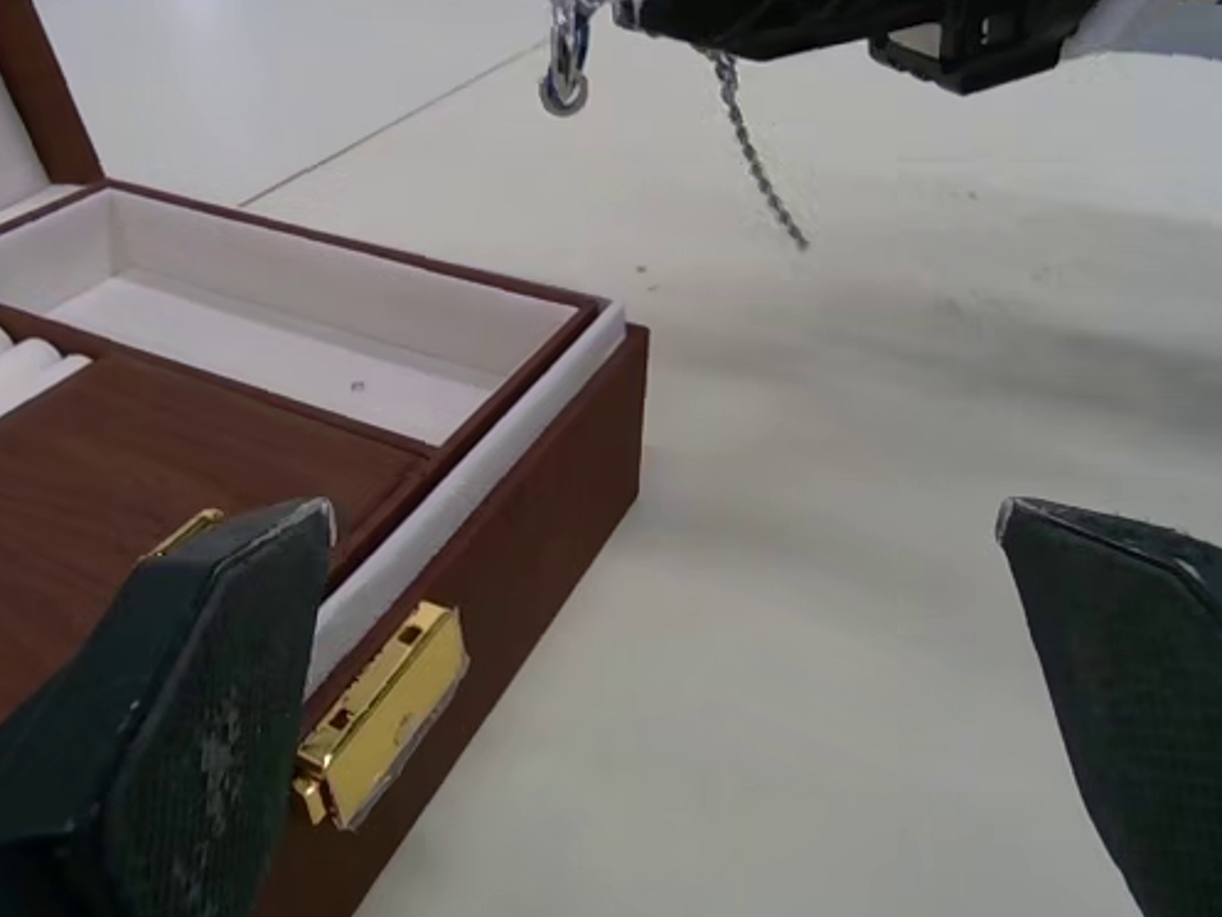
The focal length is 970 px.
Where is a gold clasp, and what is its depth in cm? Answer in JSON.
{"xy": [379, 696], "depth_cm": 14.1}
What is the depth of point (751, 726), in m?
0.193
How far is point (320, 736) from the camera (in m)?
0.134
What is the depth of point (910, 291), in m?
0.340
